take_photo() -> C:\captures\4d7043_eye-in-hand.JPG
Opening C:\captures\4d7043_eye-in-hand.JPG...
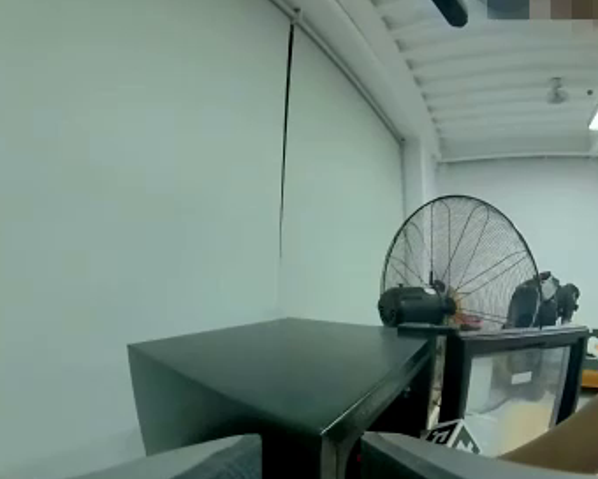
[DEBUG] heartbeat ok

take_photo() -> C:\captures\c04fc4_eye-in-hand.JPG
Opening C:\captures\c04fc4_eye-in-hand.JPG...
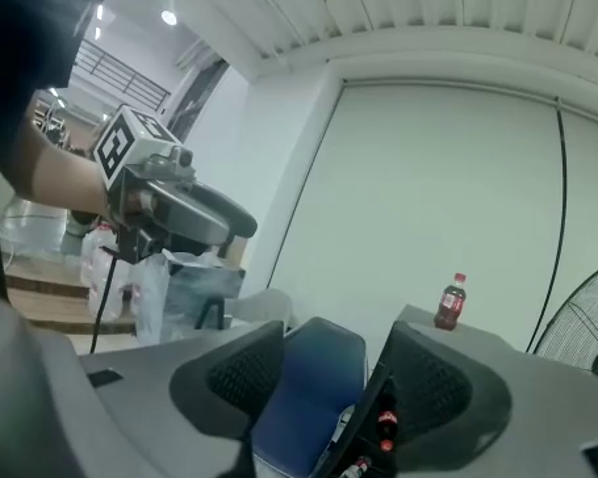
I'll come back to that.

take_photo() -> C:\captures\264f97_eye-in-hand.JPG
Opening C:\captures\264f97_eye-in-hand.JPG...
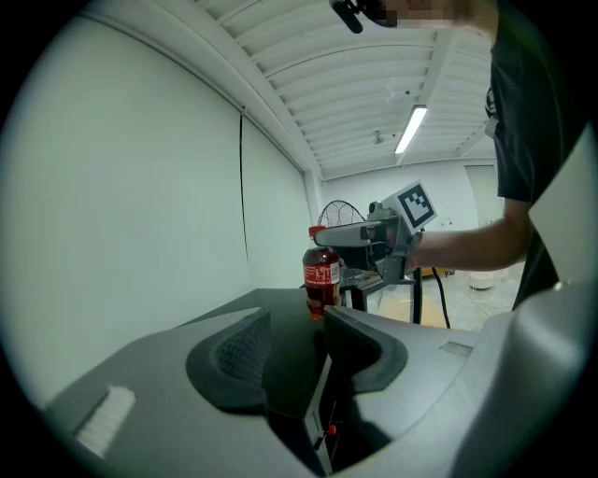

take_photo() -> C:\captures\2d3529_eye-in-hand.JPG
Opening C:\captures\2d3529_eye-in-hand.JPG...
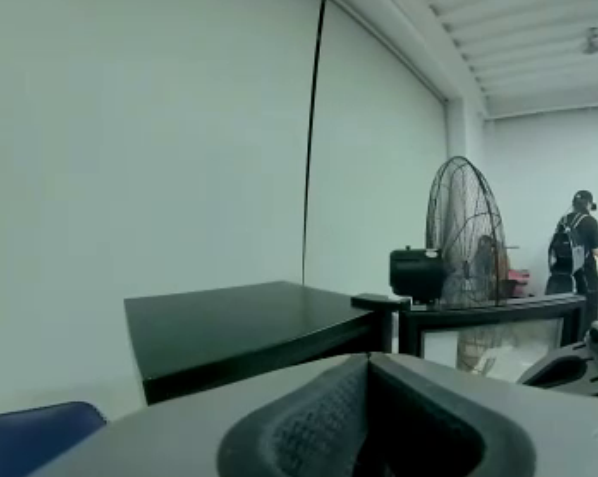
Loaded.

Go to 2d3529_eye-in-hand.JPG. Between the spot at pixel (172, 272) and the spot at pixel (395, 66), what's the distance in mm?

about 1939 millimeters

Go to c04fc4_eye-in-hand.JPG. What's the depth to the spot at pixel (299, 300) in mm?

about 1370 millimeters

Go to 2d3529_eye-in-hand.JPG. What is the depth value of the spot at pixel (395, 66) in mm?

about 1614 millimeters

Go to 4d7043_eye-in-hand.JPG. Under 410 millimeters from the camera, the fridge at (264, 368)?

yep

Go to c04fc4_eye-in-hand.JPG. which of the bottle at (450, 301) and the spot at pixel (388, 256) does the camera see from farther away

the spot at pixel (388, 256)

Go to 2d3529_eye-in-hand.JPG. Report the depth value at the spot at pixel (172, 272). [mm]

about 861 millimeters

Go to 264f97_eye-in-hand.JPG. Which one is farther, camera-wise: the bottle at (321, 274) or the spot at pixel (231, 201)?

the spot at pixel (231, 201)

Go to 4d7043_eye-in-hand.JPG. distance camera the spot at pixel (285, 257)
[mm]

about 1162 millimeters

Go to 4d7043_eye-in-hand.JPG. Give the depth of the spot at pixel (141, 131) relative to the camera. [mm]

about 713 millimeters

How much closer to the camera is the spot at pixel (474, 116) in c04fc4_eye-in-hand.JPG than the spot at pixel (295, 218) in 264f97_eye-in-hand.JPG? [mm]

1185 millimeters

